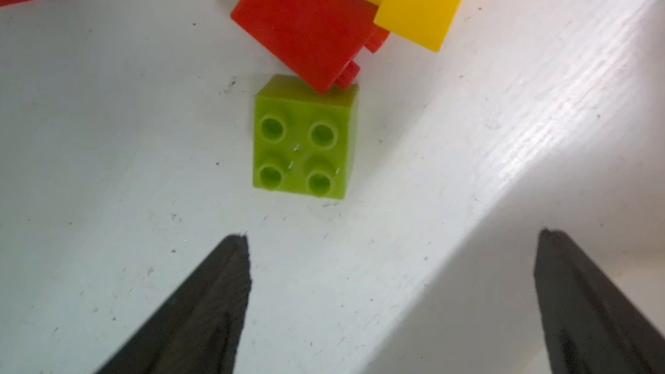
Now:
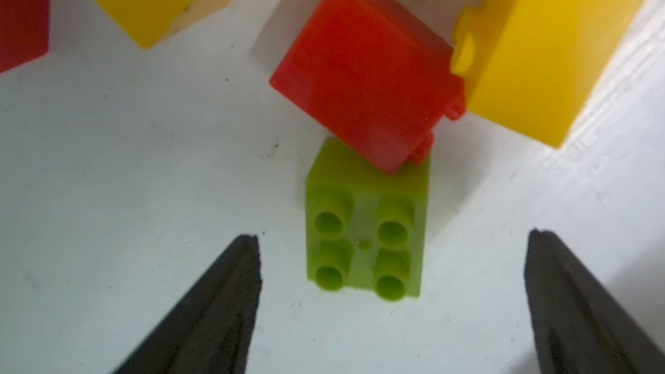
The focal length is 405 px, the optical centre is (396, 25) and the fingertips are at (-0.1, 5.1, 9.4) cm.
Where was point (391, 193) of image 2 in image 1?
[323, 107]
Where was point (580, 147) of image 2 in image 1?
[474, 83]
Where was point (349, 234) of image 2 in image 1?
[288, 139]
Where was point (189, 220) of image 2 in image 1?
[152, 151]
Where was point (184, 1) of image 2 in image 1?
out of view
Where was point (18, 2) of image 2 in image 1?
out of view
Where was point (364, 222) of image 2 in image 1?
[300, 128]
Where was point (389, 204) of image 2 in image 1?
[321, 112]
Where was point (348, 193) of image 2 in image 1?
[288, 105]
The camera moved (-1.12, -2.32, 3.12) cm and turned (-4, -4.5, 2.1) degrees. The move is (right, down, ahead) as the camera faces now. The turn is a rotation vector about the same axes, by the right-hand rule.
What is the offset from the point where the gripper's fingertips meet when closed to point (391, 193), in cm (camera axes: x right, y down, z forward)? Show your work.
Match in image 1: (323, 107)
Lens distortion: small
With the camera's turn undone = (323, 107) rotated by (4, 4.5, -2.1) degrees = (359, 79)
Shift in y = 79 − 193 = -114 px
Pixels from centre = 79 − 25 = 54 px
Depth = (focal length × move down − pixels from centre × move ahead) / shift = (405 × (-2.32) − 54 × 3.12) / (-114) = (-939.6 − 168.48) / (-114) = -1108.08 / (-114) = 9.7 cm
Right of the camera ≈ -0.1 cm
Down from the camera ≈ 3.8 cm
From the fingertips = (right, down, depth) − fingertips = (-0.1, 3.8, 9.7) − (-0.1, 5.1, 9.4) = (0.0, -1.3, 0.3) cm
Between the fingers? maybe
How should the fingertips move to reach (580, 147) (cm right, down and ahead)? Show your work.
Match in image 1: (474, 83)
Lens distortion: small
With the camera's turn undone = (474, 83) rotated by (4, 4.5, -2.1) degrees = (508, 52)
Shift in y = 52 − 147 = -95 px
Pixels from centre = 52 − 25 = 27 px
Depth = (focal length × move down − pixels from centre × move ahead) / shift = (405 × (-2.32) − 27 × 3.12) / (-95) = (-939.6 − 84.24) / (-95) = -1023.84 / (-95) = 10.8 cm
Right of the camera ≈ 4.9 cm
Down from the camera ≈ 3.0 cm
From the fingertips = (right, down, depth) − fingertips = (4.9, 3.0, 10.8) − (-0.1, 5.1, 9.4) = (5.0, -2.1, 1.4) cm
Between the fingers? no
